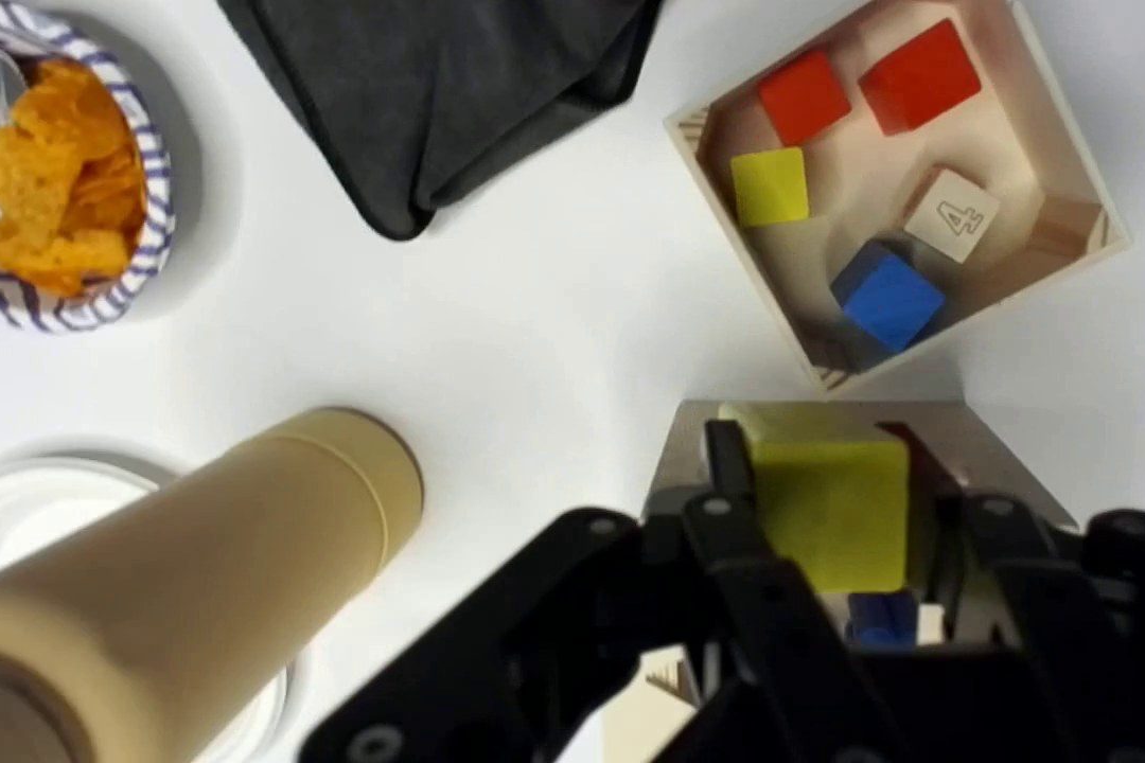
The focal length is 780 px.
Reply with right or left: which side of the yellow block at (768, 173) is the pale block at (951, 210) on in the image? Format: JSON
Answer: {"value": "right"}
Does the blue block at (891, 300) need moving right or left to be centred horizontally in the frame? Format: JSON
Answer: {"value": "left"}
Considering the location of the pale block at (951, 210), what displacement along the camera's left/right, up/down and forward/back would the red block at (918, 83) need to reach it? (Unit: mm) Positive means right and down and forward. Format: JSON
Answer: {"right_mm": 27, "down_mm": 39, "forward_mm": 39}
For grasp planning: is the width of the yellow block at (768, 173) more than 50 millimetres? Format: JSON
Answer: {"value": false}
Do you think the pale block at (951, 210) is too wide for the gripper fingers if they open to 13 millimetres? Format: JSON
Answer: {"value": true}
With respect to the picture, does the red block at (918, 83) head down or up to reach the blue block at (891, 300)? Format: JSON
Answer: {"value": "down"}
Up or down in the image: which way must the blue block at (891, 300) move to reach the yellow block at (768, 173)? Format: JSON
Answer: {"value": "up"}
